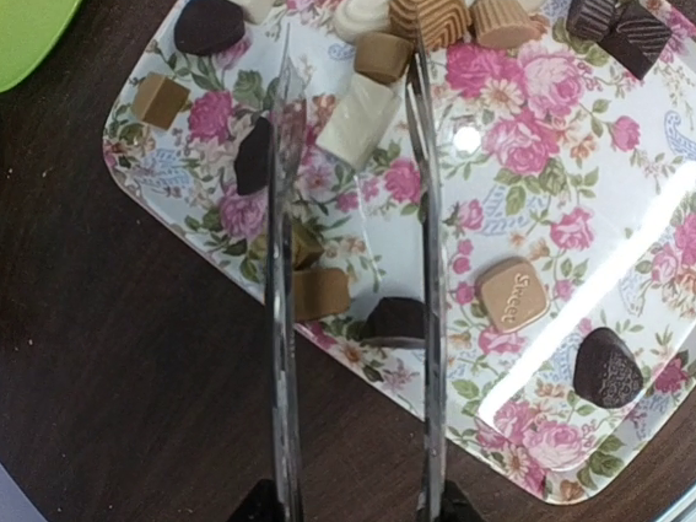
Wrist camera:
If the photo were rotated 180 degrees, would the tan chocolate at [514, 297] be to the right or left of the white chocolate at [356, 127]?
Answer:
Left.
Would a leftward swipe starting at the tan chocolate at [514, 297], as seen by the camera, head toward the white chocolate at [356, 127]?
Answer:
Yes.
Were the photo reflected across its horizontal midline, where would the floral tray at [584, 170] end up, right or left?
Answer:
Right.
